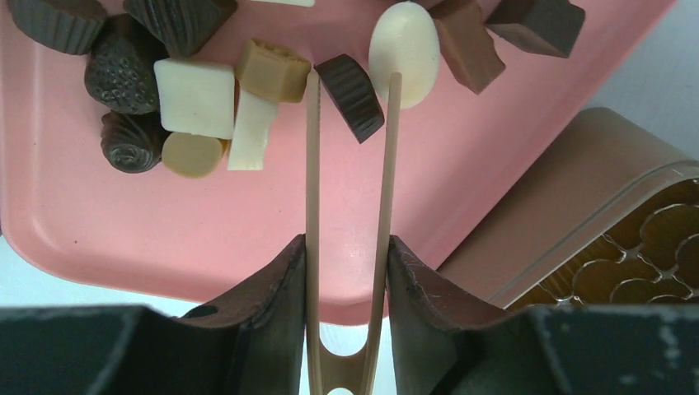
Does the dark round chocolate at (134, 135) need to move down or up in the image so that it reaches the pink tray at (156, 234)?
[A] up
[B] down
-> B
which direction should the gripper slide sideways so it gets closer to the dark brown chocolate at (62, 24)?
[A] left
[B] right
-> A
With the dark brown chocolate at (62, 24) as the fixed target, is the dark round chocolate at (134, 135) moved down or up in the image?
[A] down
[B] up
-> B
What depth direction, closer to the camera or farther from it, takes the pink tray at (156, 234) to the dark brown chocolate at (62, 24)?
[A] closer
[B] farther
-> A
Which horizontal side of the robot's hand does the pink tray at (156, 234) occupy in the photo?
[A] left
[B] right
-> A
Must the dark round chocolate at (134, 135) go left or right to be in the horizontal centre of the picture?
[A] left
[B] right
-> B
